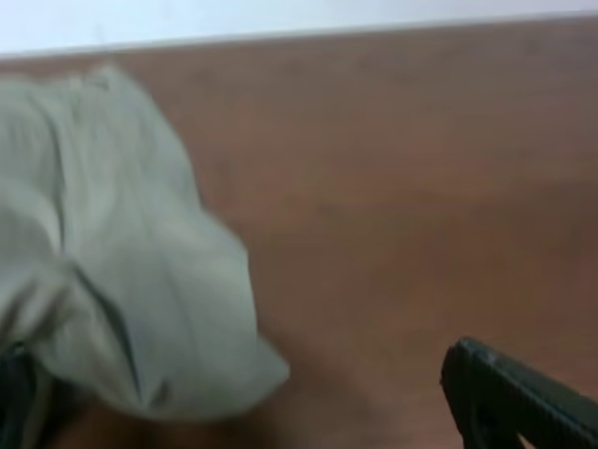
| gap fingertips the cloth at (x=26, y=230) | 6.5 inches |
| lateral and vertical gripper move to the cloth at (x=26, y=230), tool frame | left: 4.3 inches, then down: 1.3 inches |
